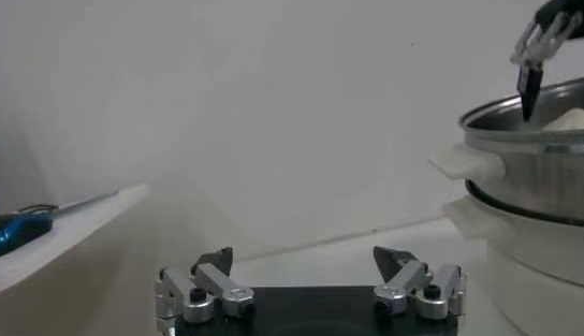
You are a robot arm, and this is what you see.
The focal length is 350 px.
Operator: Distance, point (x=548, y=172) to point (x=50, y=237)? I need it in inches. Reply in plain English.
Robot: Straight line: 20.1 inches.
Operator: If I'm looking through this camera, how far away is point (x=123, y=103)? I need it in inches. Reply in plain English.
Robot: It's roughly 26.8 inches from the lens.
Operator: What's the distance from my viewpoint to point (x=60, y=177)? I need it in inches. Reply in plain English.
Robot: That's 28.6 inches.
Operator: Nearer to camera: point (x=548, y=172), or point (x=50, y=237)? Reply in plain English.
Robot: Point (x=548, y=172) sits closer.
Operator: Depth reading at point (x=74, y=111)? I need it in inches. Reply in plain English.
Robot: Approximately 27.3 inches.
Operator: Say the depth of point (x=365, y=1). I need it in inches. Reply in plain English.
Robot: That's 24.0 inches.
Operator: Point (x=60, y=177) and point (x=365, y=1): distance? I need it in inches. Reply in plain English.
Robot: 27.4 inches or so.
Operator: Guess how far point (x=257, y=104) is from the lens. I need it in inches. Reply in plain English.
Robot: It's 26.0 inches away.
